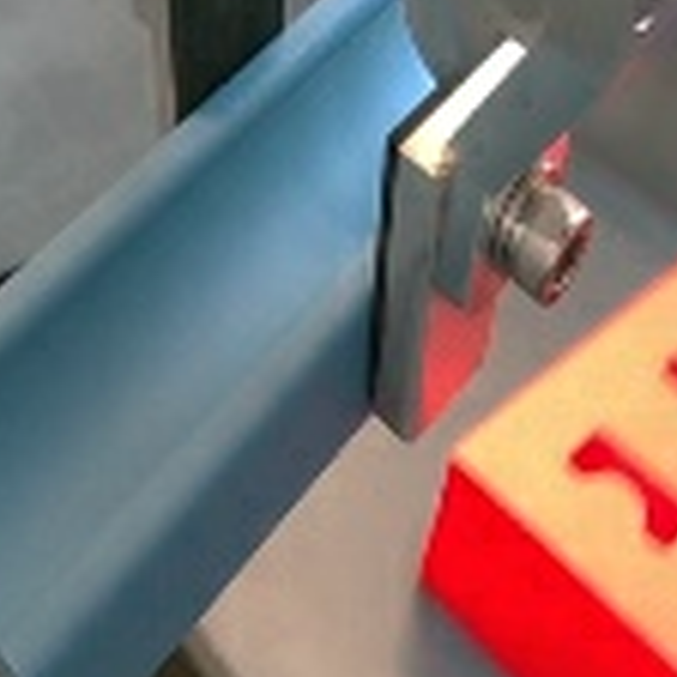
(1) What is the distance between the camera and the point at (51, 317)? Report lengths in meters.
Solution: Roughly 0.125 m.
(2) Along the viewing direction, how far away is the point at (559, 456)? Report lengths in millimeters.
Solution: It's about 337 mm away.
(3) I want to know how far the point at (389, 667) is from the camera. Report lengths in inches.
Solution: The point at (389, 667) sits about 12.9 in away.
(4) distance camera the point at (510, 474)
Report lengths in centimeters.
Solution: Maybe 32.5 cm.
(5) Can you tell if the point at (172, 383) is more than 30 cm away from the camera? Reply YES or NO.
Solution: NO.
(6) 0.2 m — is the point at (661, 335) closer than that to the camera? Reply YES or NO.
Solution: NO.
